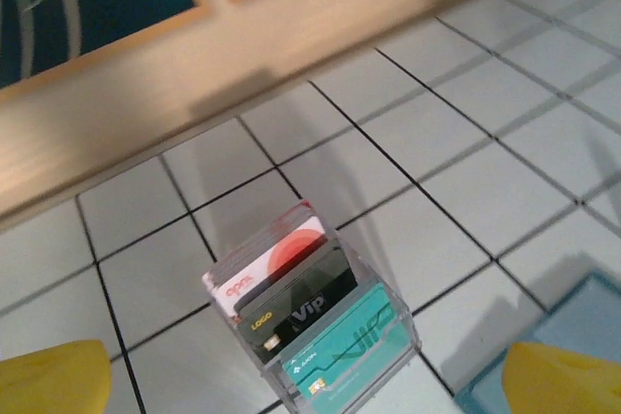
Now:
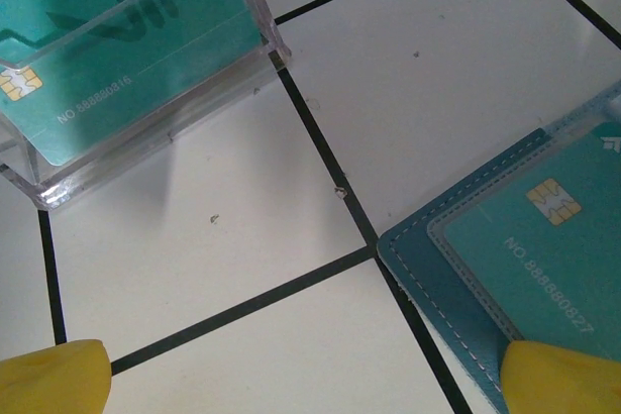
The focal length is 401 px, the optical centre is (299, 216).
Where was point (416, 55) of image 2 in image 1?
[481, 339]
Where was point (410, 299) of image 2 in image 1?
out of view
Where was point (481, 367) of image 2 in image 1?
out of view
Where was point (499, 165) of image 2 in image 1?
hidden
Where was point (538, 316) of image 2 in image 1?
out of view
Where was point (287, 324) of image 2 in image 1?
out of view
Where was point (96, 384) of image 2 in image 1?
on the gripper
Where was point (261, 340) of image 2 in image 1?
out of view
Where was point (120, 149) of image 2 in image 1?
[350, 405]
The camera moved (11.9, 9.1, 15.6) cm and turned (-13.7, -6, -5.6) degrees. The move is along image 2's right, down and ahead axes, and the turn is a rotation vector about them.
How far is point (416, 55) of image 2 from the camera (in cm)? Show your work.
Match in image 1: (481, 339)
Lens distortion: small
Corrected for the turn = (481, 339) rotated by (13.7, 6, 5.6) degrees = (515, 262)
Disparity in y = 262 - 55 = 207 px
Pixels from centre = 262 - 216 = 46 px
Depth = (focal length * move down - pixels from centre * move ahead) / disparity = (401 * 9.1 - 46 * 15.6) / 207 = (3649.1 - 717.6) / 207 = 2931.5 / 207 = 14.2 cm
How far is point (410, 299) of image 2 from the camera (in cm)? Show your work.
Match in image 1: out of view, so can't triangulate
Depth ≈ 10.7 cm
